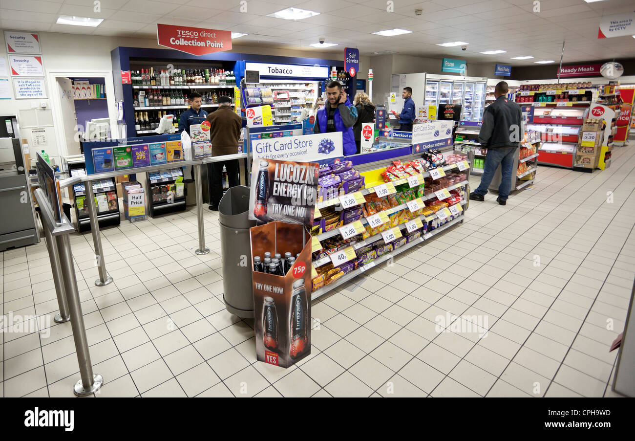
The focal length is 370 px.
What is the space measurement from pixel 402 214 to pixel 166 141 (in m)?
3.74

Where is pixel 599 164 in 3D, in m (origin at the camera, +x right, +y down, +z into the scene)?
(7.56, -1.50, 9.91)

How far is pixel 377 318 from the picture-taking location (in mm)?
3299

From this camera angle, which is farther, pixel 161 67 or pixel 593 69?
pixel 593 69

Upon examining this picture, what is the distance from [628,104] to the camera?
14.8 m

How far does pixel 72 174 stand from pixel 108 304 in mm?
2724

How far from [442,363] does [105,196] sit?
5.04 metres

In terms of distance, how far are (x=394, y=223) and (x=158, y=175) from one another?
3.93 m

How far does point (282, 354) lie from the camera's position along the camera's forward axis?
8.69 feet

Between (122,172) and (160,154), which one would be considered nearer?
(122,172)

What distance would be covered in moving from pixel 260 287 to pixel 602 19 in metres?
7.86

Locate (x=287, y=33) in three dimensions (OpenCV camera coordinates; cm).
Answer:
(-69, -437, 866)

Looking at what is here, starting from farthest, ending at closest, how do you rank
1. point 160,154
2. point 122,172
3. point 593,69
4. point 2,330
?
point 593,69
point 160,154
point 122,172
point 2,330

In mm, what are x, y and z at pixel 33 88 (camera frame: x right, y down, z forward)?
(-5550, -2582, 7227)

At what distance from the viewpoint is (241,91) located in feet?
28.9

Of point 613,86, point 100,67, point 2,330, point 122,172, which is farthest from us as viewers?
point 613,86

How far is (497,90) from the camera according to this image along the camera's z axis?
6531mm

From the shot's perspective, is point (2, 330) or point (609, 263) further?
point (609, 263)

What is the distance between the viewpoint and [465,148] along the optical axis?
233 inches

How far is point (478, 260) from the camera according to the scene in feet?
14.7

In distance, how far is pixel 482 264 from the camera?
172 inches

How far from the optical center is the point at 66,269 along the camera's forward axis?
89.1 inches

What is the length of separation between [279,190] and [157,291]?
6.68 ft
